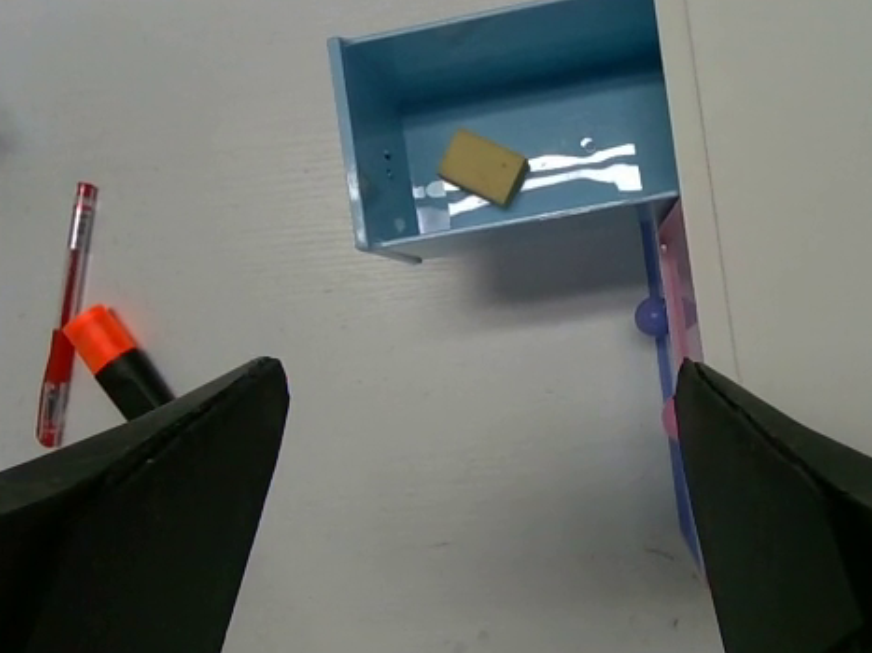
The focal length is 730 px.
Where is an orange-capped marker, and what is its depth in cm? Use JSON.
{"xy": [109, 361], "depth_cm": 39.5}
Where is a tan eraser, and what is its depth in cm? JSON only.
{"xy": [482, 166], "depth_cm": 30.1}
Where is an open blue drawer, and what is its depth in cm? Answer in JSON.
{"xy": [402, 99], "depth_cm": 30.7}
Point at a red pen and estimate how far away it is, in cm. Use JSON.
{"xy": [66, 314], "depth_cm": 41.3}
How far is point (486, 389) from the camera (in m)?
0.392
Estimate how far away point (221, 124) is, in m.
0.412
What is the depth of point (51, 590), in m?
0.074
